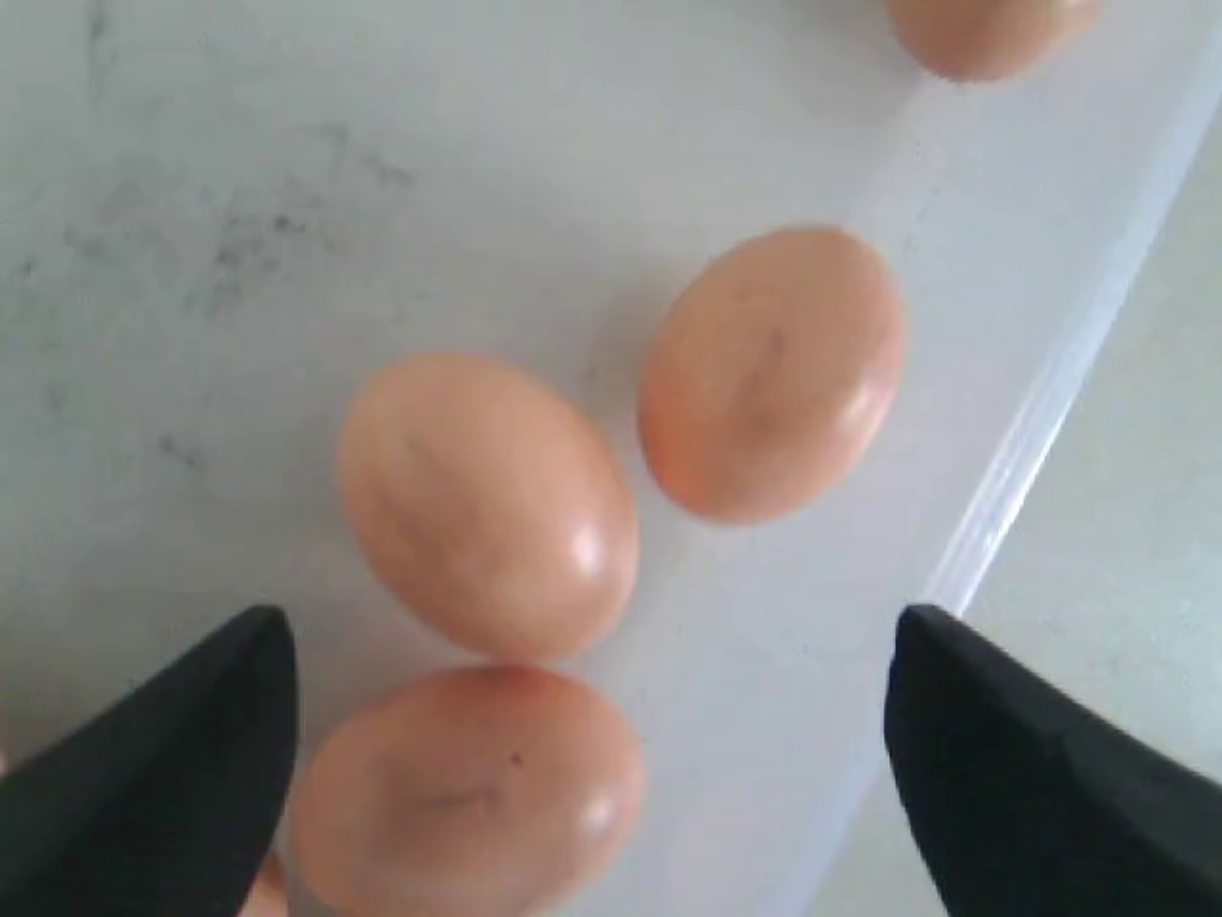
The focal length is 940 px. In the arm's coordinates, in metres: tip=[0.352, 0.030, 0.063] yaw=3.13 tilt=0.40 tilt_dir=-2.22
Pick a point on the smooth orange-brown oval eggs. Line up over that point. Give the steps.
Smooth orange-brown oval eggs: pixel (489, 499)
Going straight down, the gripper lands at: (560, 617)
Error right in the picture ≈ -0.011 m
Error up in the picture ≈ 0.019 m
Picture right, in the arm's axes = (cos(yaw), sin(yaw)) = (cos(3.13), sin(3.13)) = (-1.000, 0.012)
Picture up, in the arm's axes = (-sin(yaw), cos(yaw)) = (-0.012, -1.000)
Move = error right · picture right + error up · picture up = -0.011 · (-1.000, 0.012) + 0.019 · (-0.012, -1.000) = (0.011, -0.019) m
Target = tip + move = (0.352, 0.030) + (0.011, -0.019) = (0.363, 0.011) m
Distance to move = √(0.011² + (-0.019)²) = 0.022 m
Lined up before moving (within 0.02 m)? 0.022 ≥ 0.02, so no
